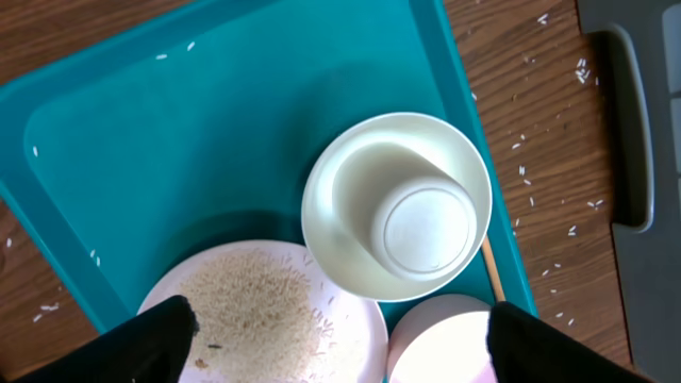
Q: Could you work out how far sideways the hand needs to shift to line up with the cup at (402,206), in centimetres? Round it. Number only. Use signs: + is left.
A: -3
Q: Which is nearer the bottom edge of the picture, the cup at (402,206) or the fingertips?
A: the fingertips
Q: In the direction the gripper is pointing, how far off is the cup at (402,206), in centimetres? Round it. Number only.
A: 8
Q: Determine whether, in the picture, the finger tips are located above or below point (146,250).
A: below
